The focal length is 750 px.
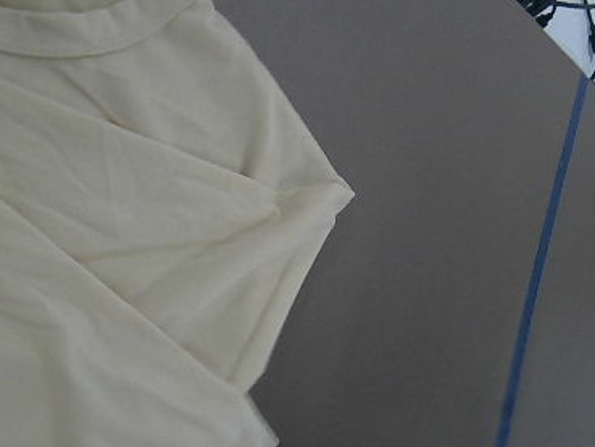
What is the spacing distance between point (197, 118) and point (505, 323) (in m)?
0.243

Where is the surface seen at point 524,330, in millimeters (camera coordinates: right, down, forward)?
(152, 71, 488)

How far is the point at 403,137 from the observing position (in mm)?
441

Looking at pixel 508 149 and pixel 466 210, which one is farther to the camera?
pixel 508 149

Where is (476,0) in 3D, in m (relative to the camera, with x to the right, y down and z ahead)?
(0.119, -0.148, 0.496)

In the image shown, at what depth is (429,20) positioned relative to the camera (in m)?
0.467

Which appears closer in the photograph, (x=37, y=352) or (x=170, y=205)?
(x=37, y=352)

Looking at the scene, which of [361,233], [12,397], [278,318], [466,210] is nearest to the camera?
[12,397]

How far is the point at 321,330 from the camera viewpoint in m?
0.388

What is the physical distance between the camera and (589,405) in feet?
1.708

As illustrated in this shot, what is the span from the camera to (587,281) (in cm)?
53.9

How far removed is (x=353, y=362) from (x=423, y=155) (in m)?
0.134

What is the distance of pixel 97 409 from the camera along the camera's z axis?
1.030 ft

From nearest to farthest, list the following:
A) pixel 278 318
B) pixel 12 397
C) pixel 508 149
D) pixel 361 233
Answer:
pixel 12 397, pixel 278 318, pixel 361 233, pixel 508 149

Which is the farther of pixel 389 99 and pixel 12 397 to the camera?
pixel 389 99

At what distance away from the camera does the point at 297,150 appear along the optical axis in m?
0.393

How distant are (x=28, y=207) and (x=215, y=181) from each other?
3.38 inches

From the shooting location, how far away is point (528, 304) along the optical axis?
492 mm

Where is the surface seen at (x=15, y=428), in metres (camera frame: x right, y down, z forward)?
(-0.107, 0.078, 0.294)

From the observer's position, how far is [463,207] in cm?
46.6

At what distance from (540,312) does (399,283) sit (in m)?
0.135

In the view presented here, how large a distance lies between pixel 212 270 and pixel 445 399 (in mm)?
172

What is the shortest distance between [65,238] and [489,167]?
0.280m
